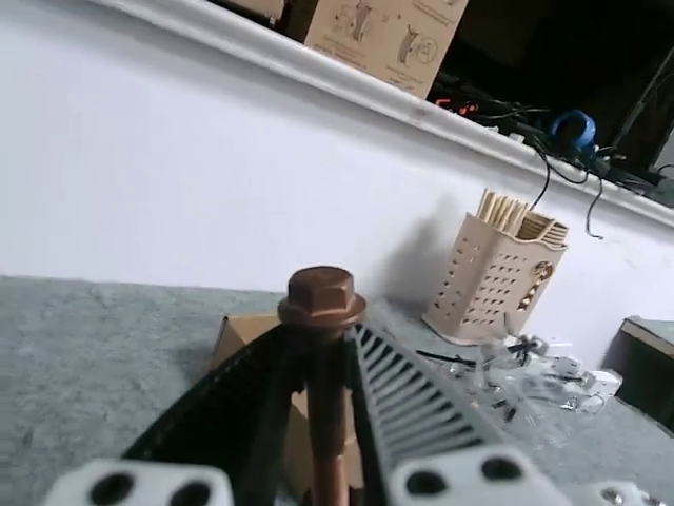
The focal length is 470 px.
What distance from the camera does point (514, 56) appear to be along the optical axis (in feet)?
3.502

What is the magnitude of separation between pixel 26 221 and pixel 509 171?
609 mm

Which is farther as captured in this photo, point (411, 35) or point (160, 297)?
point (411, 35)

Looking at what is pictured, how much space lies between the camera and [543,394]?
0.527 meters

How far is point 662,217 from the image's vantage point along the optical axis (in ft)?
2.995

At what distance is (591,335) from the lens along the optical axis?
989 mm

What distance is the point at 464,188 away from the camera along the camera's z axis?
67.5cm

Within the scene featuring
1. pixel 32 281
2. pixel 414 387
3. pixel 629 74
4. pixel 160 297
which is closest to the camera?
pixel 414 387

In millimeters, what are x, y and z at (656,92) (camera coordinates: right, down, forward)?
(760, -381, 1127)

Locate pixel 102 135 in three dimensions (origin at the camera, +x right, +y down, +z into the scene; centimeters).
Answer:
(-20.4, -10.2, 41.6)

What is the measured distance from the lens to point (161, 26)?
1.277 ft

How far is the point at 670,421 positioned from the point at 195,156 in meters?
1.087

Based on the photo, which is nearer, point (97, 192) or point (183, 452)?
point (183, 452)

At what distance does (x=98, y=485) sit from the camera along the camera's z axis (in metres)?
0.070

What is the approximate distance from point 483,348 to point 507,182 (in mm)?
271

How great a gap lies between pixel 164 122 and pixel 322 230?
8.78 inches

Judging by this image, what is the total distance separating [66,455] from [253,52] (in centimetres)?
34.6

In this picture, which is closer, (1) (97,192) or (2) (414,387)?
(2) (414,387)

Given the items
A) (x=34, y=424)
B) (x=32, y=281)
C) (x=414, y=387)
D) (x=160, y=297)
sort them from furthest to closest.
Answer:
(x=160, y=297), (x=32, y=281), (x=34, y=424), (x=414, y=387)

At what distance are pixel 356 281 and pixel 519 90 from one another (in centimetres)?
74.8

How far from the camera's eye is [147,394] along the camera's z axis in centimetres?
34.0

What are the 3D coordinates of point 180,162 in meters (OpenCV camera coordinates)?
(-0.151, -0.087, 0.461)

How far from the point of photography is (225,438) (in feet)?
0.284
